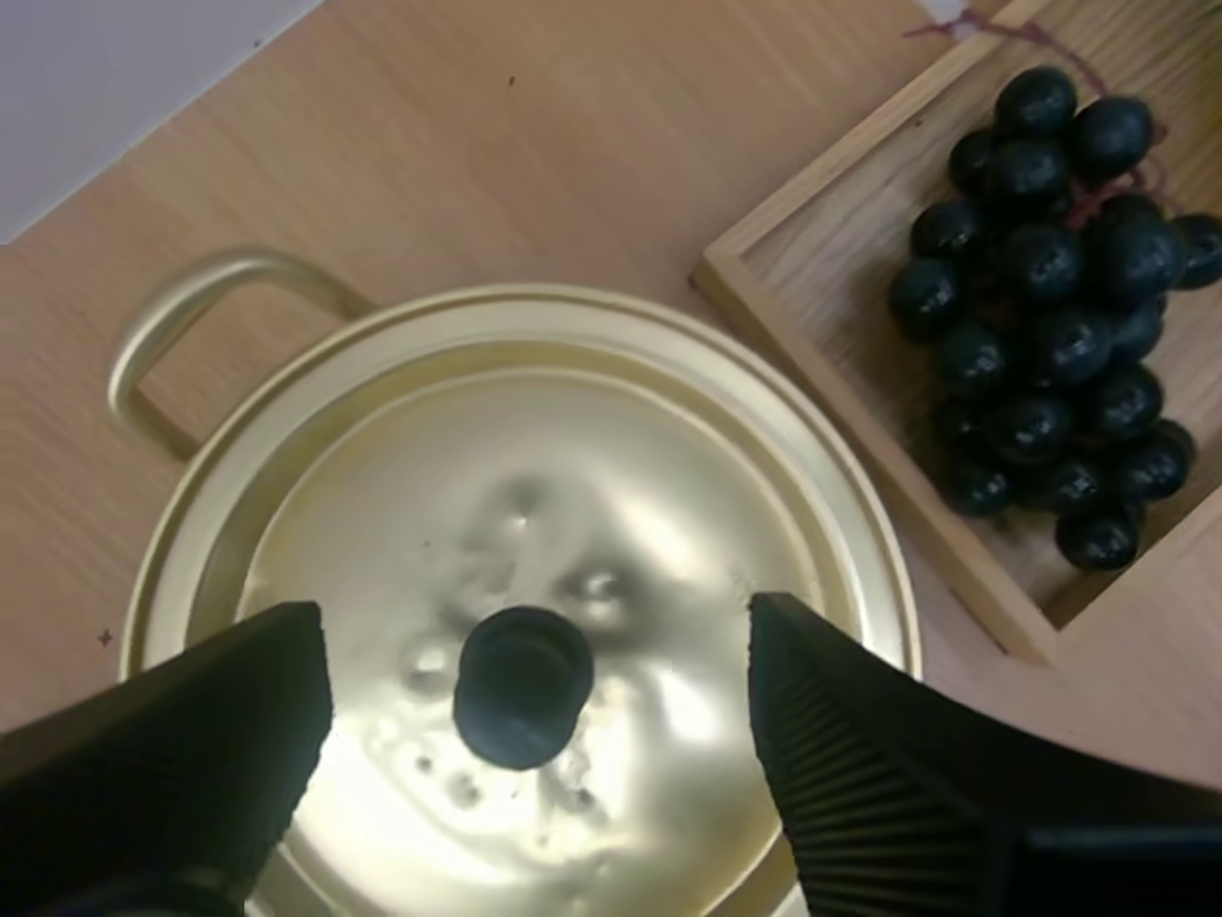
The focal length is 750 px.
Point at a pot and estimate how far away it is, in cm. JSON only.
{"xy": [707, 516], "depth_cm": 16.7}
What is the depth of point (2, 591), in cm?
22.6
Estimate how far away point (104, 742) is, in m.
0.069
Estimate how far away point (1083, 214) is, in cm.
21.0
